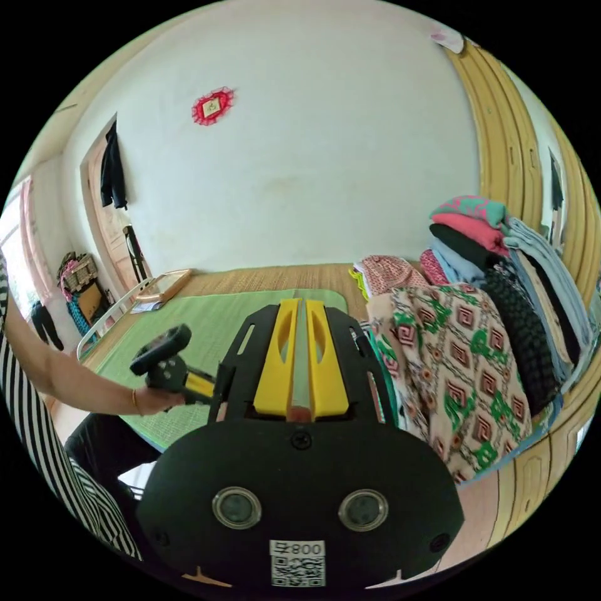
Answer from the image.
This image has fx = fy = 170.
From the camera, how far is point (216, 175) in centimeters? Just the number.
75.4
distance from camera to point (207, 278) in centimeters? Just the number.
105.0
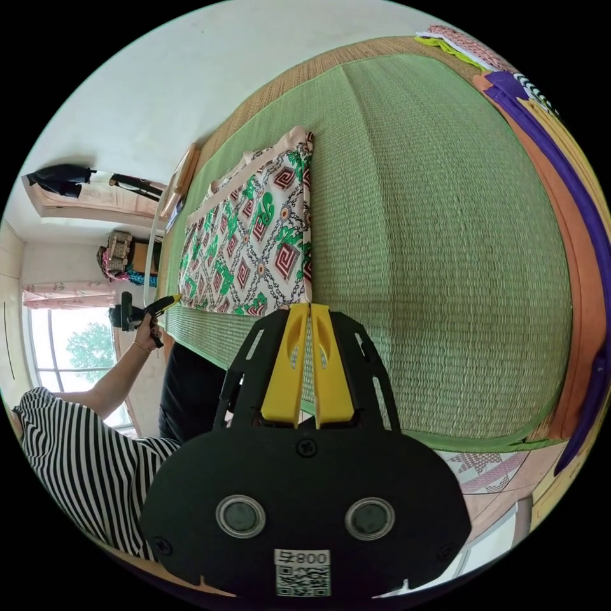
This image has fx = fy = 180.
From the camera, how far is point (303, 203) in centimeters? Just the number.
20.8
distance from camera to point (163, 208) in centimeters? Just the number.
72.5
